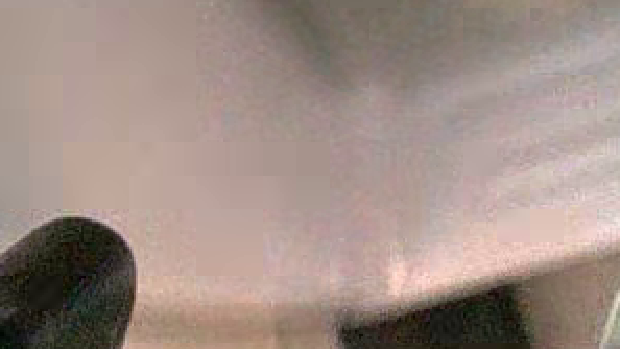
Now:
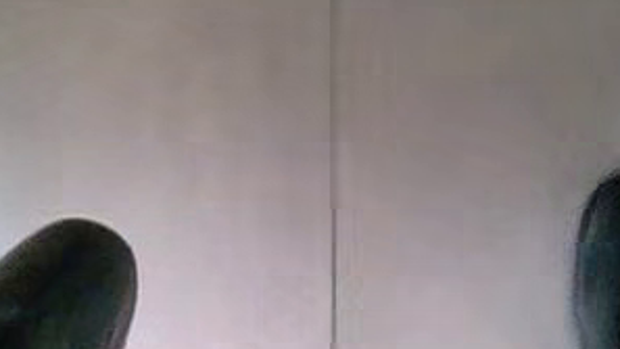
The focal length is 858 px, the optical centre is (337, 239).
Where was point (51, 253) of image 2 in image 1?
on the gripper
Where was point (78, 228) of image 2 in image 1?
on the gripper
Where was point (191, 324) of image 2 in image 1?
out of view
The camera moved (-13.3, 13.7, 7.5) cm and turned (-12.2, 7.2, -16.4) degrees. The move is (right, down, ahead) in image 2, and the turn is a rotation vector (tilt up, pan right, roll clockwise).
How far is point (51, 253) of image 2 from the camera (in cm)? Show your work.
Match in image 1: it moves with the camera, so can't triangulate
Depth by eye ≈ 9.1 cm
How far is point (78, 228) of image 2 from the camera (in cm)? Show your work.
Match in image 1: it moves with the camera, so can't triangulate
Depth by eye ≈ 10.0 cm
